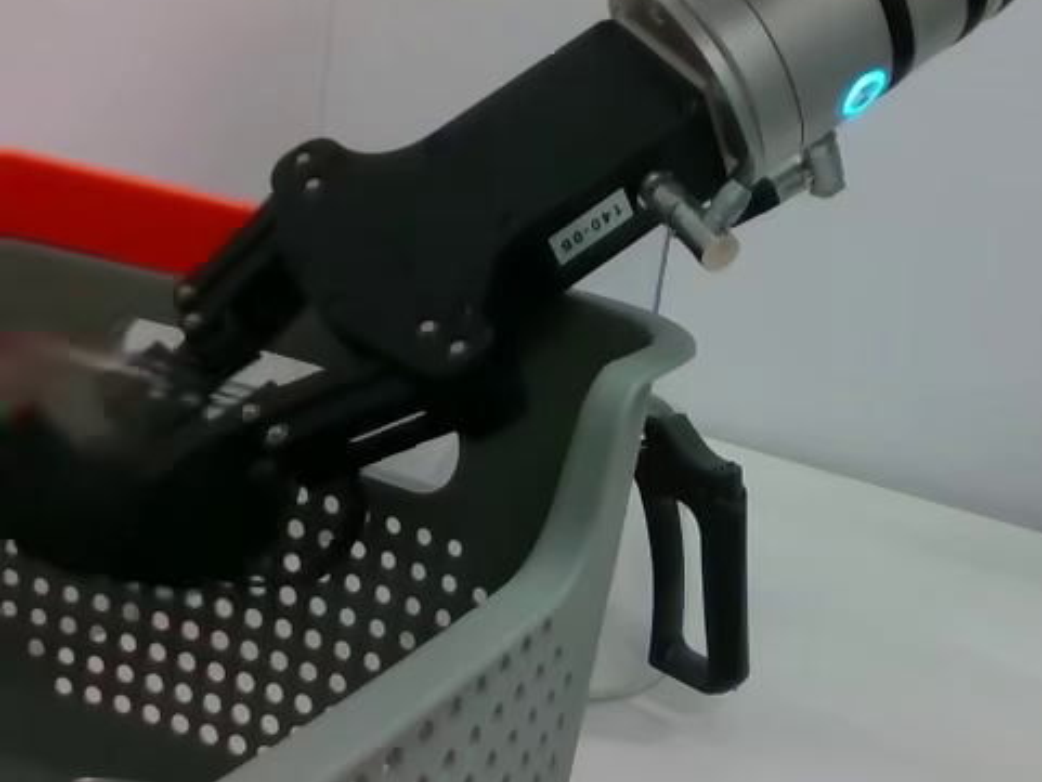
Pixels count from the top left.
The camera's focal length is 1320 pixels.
Operator: Depth comparison between the grey-green perforated storage bin and the black handle: which is farther? Reply in plain English.
Robot: The black handle is deeper.
Operator: length the black handle please
Give it in inches. Reply in plain English.
Robot: Best guess, 4.1 in.
